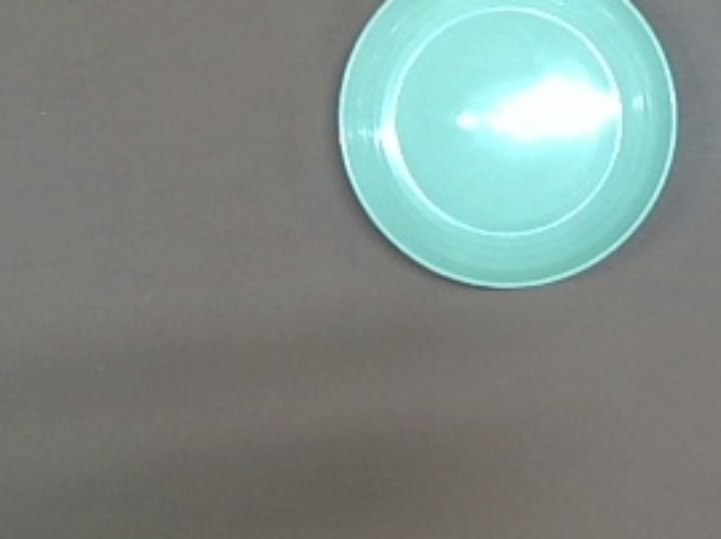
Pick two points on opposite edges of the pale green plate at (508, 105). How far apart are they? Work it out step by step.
True size ~ 19.6 cm
Edge pixels: (340, 118), (674, 118)
Size in pixels = 674 - 340 = 334 px
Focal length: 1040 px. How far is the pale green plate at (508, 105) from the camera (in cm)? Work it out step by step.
Distance from the camera = focal length * true size / size in pixels = 1040 * 19.6 / 334 = 61.0 cm
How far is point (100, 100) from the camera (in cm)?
62.7
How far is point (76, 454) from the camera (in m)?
0.632
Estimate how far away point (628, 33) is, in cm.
61.0
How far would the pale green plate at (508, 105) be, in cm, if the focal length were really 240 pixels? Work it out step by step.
Distance from the camera = focal length * true size / size in pixels = 240 * 19.6 / 334 = 14.1 cm
